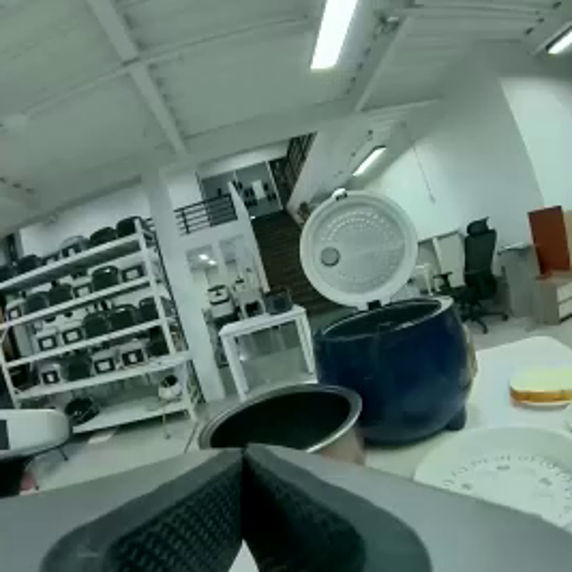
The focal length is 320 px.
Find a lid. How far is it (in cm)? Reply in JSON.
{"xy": [360, 247], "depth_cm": 71.8}
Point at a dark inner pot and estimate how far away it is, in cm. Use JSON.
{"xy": [303, 418], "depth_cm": 51.2}
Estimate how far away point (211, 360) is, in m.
3.349
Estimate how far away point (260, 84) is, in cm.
276.0
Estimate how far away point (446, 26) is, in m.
2.212
